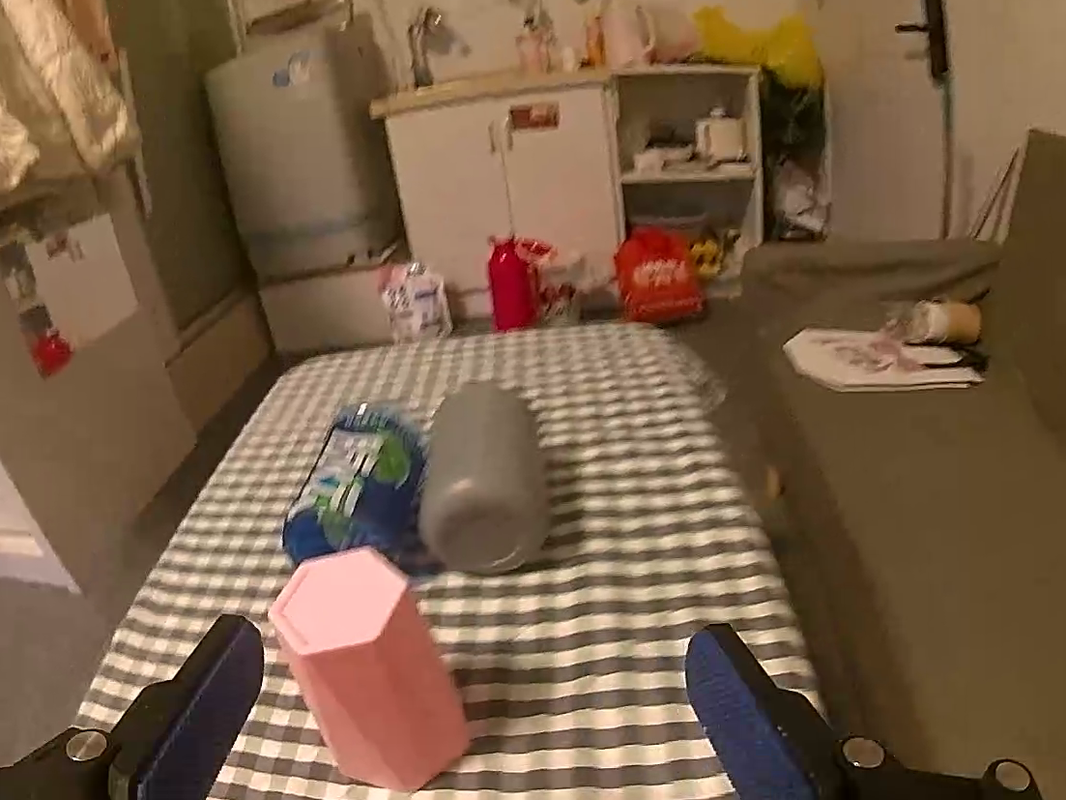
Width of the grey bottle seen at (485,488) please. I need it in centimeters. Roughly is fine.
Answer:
7 cm
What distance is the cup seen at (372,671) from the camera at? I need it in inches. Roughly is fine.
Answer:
8 in
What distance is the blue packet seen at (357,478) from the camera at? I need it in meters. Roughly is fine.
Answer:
0.32 m
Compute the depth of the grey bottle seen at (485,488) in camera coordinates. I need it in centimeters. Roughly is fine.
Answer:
30 cm
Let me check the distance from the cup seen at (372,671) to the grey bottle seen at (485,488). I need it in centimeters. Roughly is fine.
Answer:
13 cm
